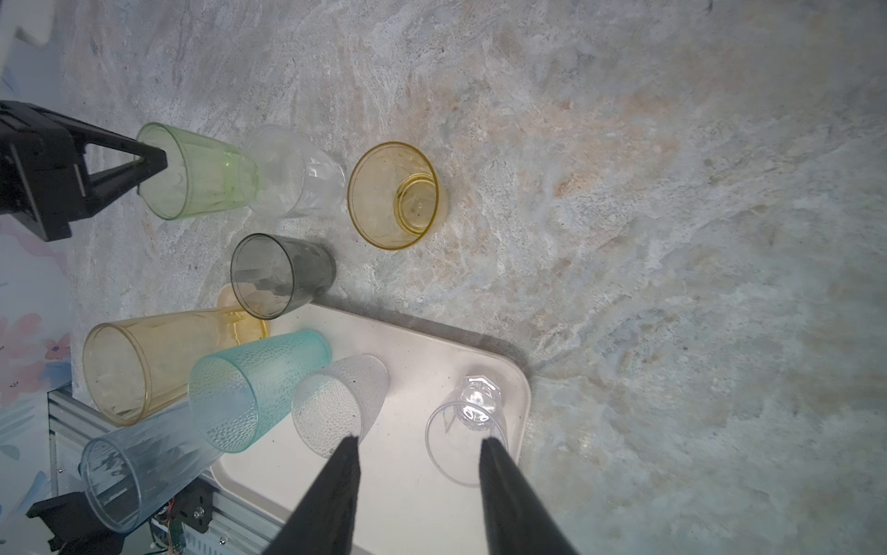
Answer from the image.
In this wrist-cam shot, is the pale blue tumbler at pixel x=245, y=380 on the left or the right side of the fingers?
Left.
To point directly at the tray at pixel x=420, y=513, which way does the arm need to shift in the wrist camera view, upward or downward?
Down.
fingers to the tall amber tumbler at pixel x=140, y=353 how far
(Unit: millimetres)
280mm.
